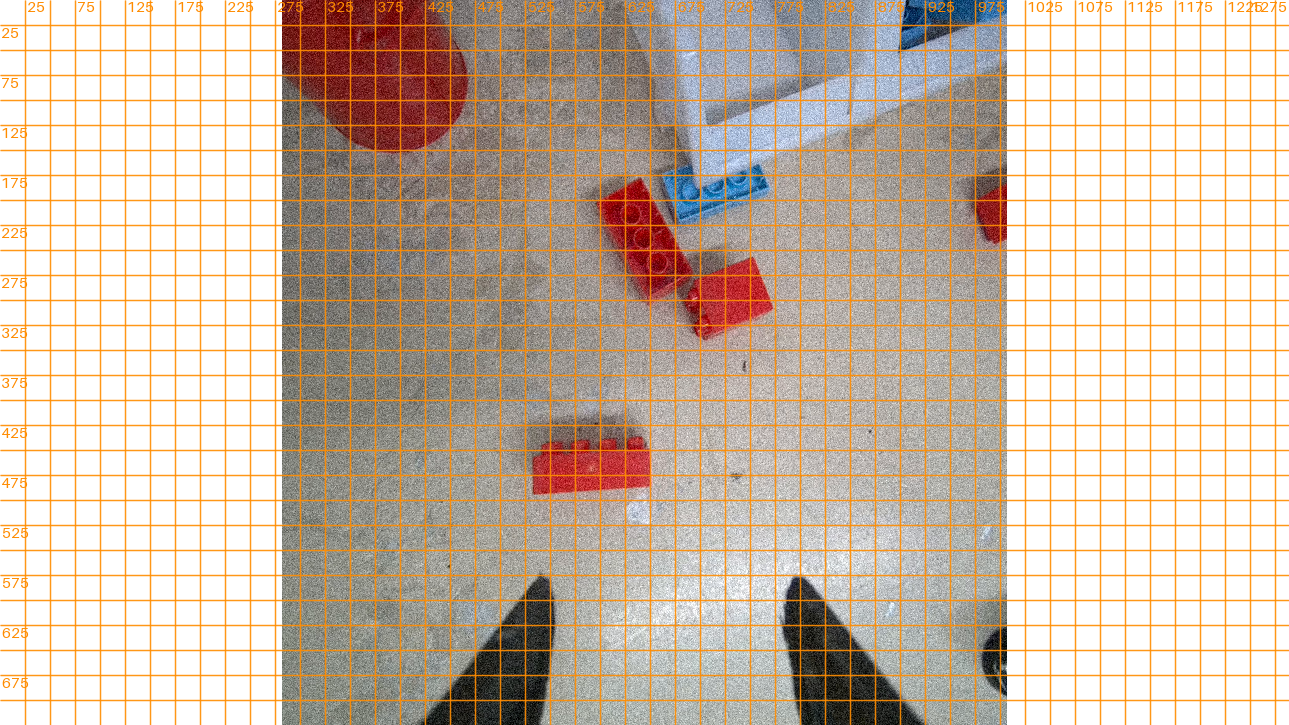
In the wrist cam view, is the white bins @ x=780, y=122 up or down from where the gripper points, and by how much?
9.5 centimetres up
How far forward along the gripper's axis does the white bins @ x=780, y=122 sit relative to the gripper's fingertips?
21.5 centimetres
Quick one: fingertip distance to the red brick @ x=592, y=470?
13.7 centimetres
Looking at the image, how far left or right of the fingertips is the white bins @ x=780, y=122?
6.9 centimetres right
